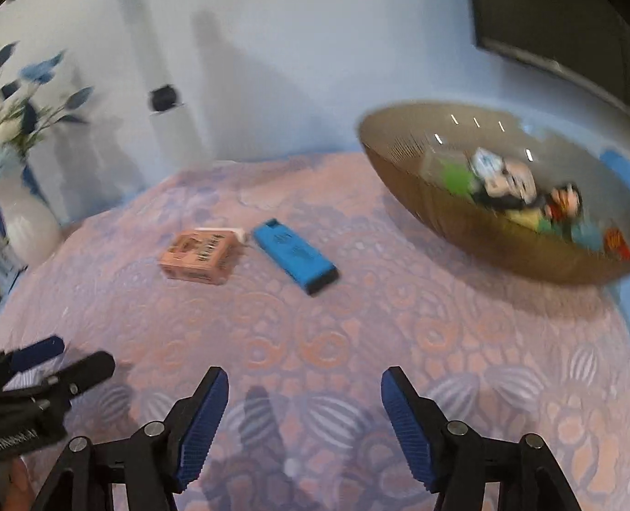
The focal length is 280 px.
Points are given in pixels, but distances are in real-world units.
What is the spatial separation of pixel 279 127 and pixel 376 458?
1.279 feet

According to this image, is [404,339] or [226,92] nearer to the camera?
[404,339]

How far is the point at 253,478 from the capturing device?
3.80 inches

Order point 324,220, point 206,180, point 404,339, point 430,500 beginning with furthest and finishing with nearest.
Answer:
point 206,180, point 324,220, point 404,339, point 430,500

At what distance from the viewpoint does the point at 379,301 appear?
163mm

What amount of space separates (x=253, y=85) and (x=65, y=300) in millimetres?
350

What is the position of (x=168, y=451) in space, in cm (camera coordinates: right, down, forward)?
(-4.1, 5.3, 5.6)

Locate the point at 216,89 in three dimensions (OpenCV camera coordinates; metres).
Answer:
(-0.130, -0.236, 0.325)

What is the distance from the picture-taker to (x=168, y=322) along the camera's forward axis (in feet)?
0.575

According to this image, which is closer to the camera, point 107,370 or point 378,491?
point 378,491

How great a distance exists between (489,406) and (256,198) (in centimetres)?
25.5

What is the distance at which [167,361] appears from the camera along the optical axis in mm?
151

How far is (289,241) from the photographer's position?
0.201m

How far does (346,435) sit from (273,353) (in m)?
0.061

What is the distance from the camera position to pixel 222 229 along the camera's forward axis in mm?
233

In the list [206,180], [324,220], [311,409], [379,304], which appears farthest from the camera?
[206,180]

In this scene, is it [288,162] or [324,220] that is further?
[288,162]

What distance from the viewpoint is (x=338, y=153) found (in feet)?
1.042

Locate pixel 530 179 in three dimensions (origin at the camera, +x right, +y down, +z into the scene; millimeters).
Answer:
(228, -91, 229)

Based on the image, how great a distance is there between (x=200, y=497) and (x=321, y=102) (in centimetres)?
41.7

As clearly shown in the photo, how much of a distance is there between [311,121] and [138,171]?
0.295 meters

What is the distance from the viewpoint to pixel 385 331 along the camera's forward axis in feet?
0.483

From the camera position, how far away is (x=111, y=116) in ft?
1.068
